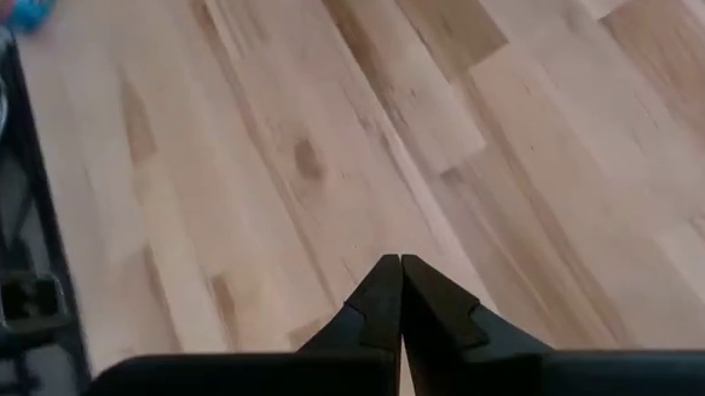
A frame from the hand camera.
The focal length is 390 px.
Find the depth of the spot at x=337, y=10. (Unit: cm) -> 29.1 cm
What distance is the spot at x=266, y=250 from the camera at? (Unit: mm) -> 281 mm
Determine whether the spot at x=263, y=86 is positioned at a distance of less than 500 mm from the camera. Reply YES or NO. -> YES
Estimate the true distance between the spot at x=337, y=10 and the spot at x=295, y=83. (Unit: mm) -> 63 mm
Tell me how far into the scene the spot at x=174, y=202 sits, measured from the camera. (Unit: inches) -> 12.6 in
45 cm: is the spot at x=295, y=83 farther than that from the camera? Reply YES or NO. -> NO
